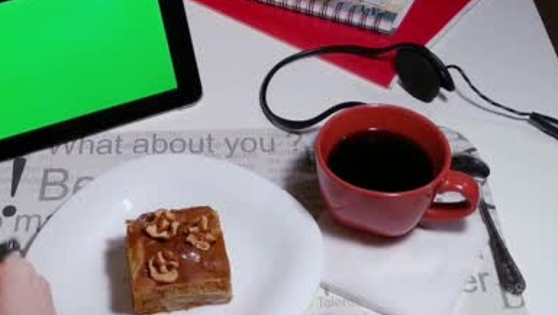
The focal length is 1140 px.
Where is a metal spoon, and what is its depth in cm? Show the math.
Pixel: (494, 235)
Endpoints: (464, 153), (516, 295)
Apparent size = sqrt((516 - 464)^2 + (295 - 153)^2) = 151 px
Physical size: about 10.3 cm
Depth = focal length * physical size / apparent size = 1140 * 10.3 / 151 = 77.8 cm
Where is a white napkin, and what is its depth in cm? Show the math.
Pixel: (405, 269)
Endpoints: (323, 267), (474, 270)
Apparent size = sqrt((474 - 323)^2 + (270 - 267)^2) = 151 px
Physical size: about 10.2 cm
Depth = focal length * physical size / apparent size = 1140 * 10.2 / 151 = 77.0 cm
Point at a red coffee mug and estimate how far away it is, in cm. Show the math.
Pixel: (399, 202)
Endpoints: (316, 142), (474, 209)
Apparent size = sqrt((474 - 316)^2 + (209 - 142)^2) = 172 px
Physical size: about 11.5 cm
Depth = focal length * physical size / apparent size = 1140 * 11.5 / 172 = 76.2 cm
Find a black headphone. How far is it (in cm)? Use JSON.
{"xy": [418, 86], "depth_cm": 89.0}
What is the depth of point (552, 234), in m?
0.796
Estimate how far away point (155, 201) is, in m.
0.812
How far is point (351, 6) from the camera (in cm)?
95.3
